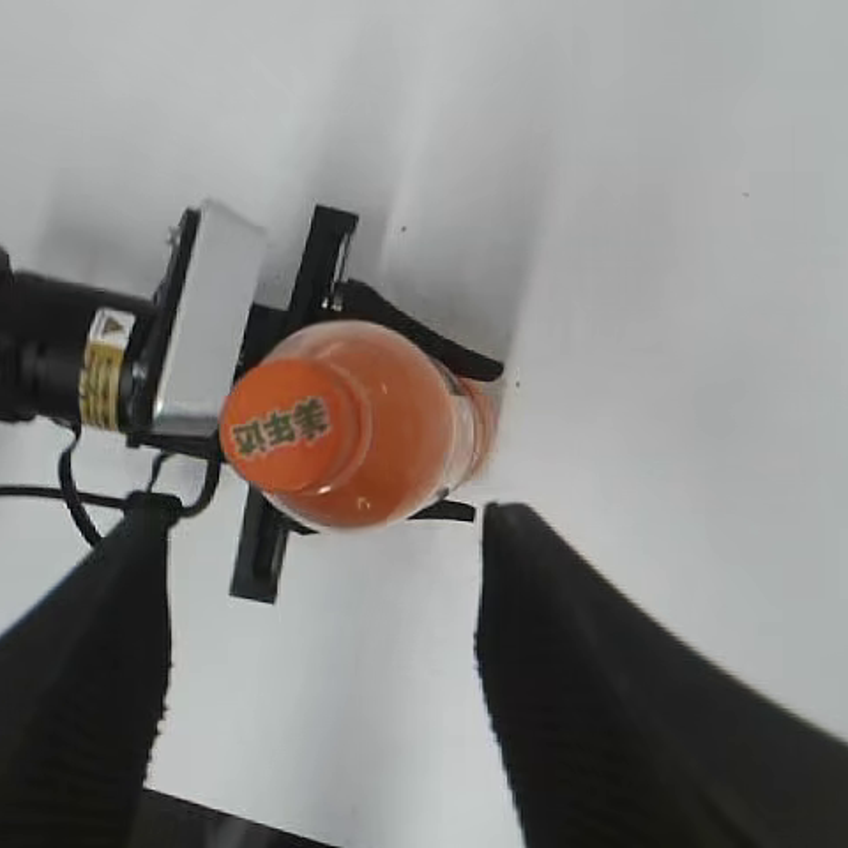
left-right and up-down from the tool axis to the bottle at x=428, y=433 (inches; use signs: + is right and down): (1.1, 1.1)
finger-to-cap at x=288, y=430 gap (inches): 2.8
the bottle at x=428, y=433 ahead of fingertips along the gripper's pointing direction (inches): 3.8
